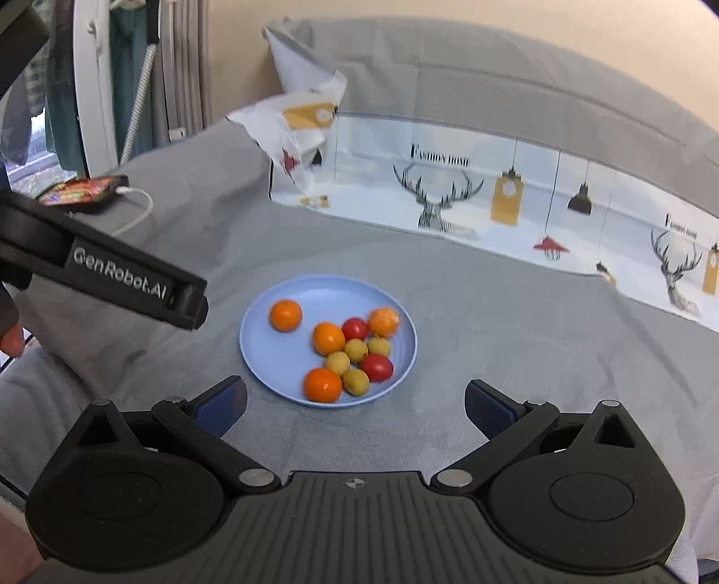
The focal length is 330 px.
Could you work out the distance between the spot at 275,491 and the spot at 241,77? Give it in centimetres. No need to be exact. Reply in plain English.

In the real scene, the spot at 275,491 and the spot at 241,77 are separated by 113 centimetres, point to point.

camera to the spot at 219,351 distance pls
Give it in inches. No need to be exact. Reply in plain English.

The spot at 219,351 lies at roughly 14 inches from the camera.

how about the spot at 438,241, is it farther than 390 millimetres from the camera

Yes

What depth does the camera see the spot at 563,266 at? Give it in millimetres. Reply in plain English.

Seen from the camera, the spot at 563,266 lies at a depth of 540 millimetres.

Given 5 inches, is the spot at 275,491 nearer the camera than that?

Yes

